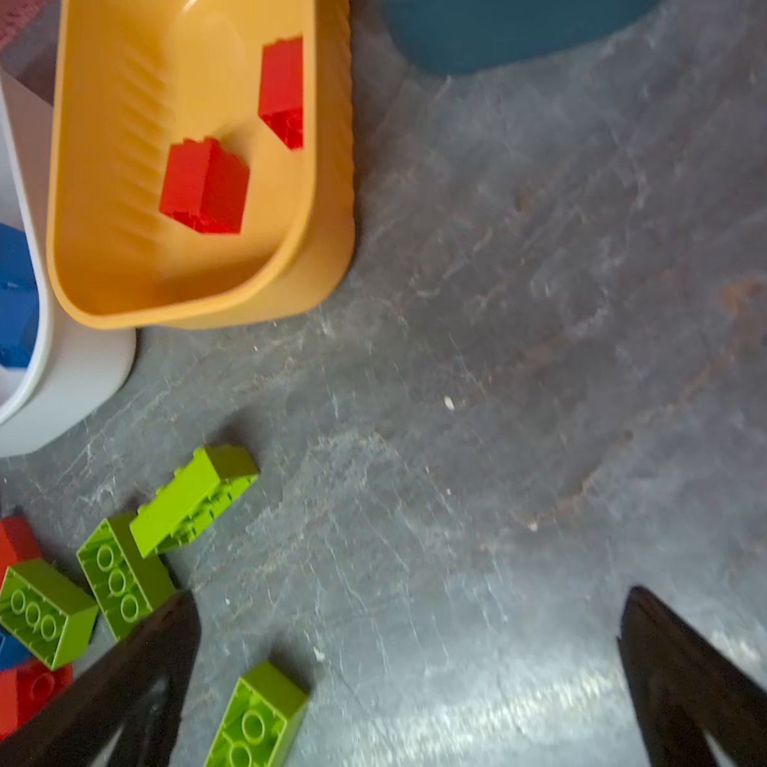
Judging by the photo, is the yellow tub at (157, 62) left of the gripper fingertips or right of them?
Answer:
left
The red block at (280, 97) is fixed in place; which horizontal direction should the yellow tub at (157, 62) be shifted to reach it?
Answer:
right
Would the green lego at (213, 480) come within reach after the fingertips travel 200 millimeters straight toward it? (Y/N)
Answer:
Y
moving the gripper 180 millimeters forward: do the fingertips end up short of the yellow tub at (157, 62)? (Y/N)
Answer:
Y
